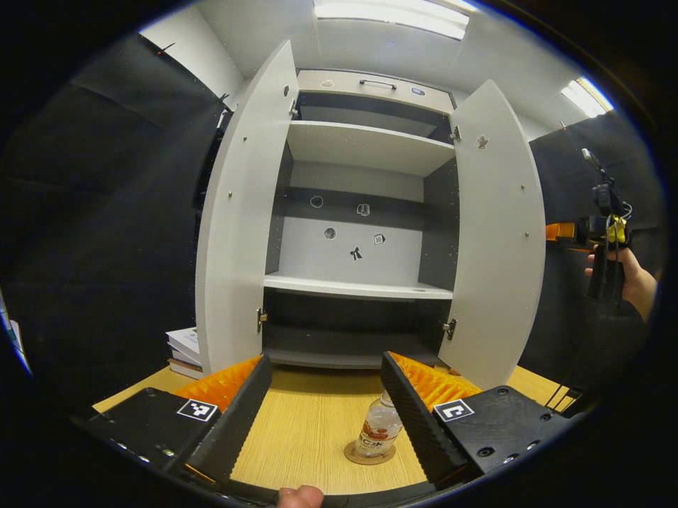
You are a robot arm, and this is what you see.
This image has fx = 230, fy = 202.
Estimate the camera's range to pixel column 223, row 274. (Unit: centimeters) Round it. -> Approximately 25 centimeters
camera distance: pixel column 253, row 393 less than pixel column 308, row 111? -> Yep
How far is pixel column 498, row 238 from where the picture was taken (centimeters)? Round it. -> Approximately 35 centimeters
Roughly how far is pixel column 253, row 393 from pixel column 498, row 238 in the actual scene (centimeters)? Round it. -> Approximately 45 centimeters
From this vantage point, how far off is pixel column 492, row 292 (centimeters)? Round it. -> Approximately 35 centimeters
